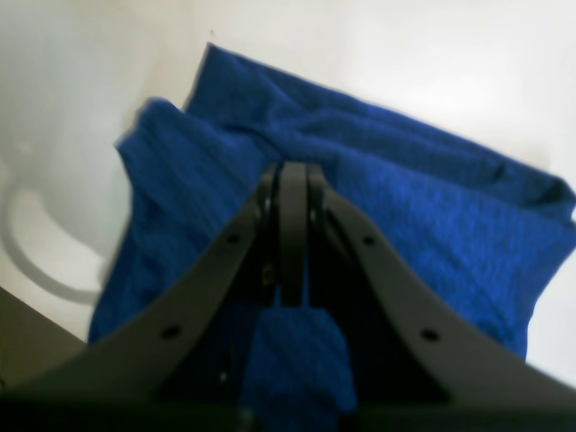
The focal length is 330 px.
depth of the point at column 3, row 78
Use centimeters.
Approximately 21.7 cm.
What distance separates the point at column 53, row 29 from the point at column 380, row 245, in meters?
Straight line: 0.235 m.
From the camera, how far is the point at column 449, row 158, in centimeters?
Close to 15.7 cm.
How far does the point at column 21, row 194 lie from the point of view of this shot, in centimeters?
About 23.4 cm.
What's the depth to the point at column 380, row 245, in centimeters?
Approximately 8.1 cm.
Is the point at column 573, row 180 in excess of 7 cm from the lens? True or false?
True.
